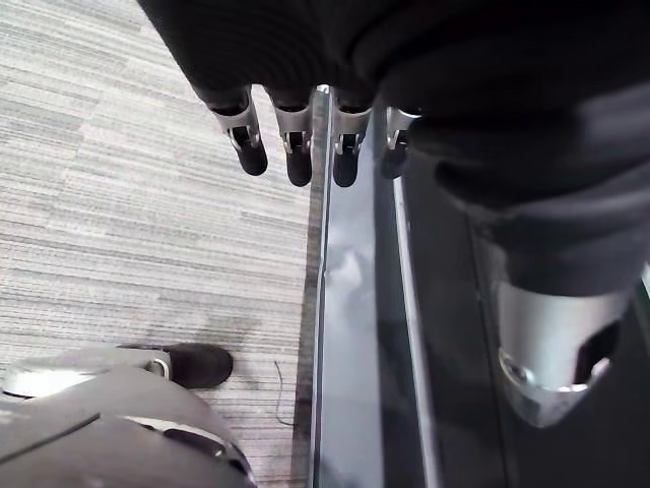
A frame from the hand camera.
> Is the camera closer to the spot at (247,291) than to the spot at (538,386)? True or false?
false
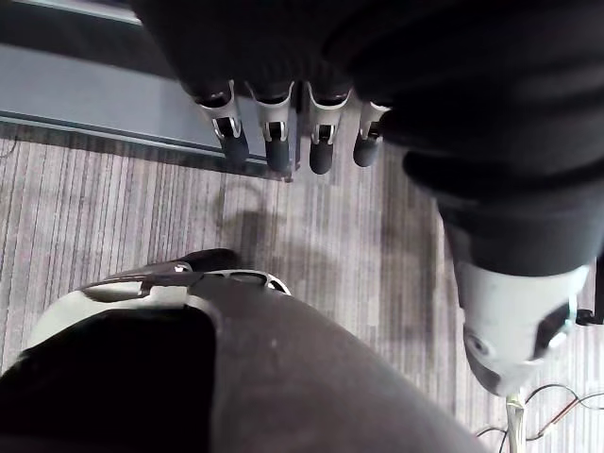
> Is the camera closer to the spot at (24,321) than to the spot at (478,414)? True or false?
true
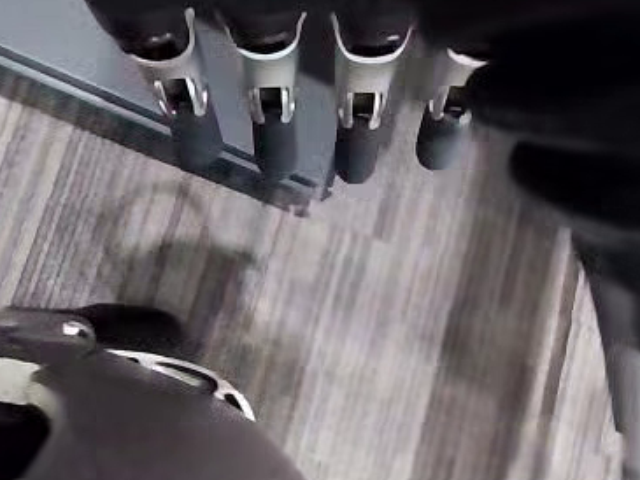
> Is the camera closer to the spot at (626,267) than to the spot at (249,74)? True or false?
true
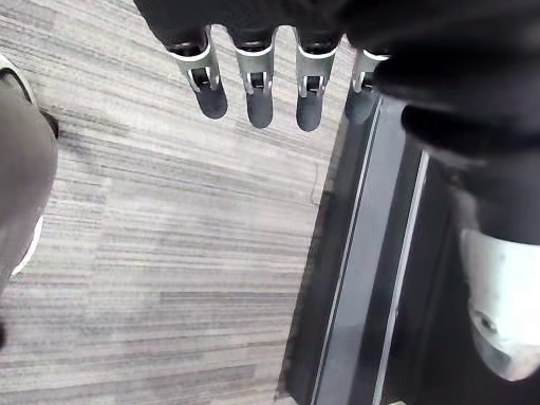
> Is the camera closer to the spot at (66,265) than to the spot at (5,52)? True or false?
false
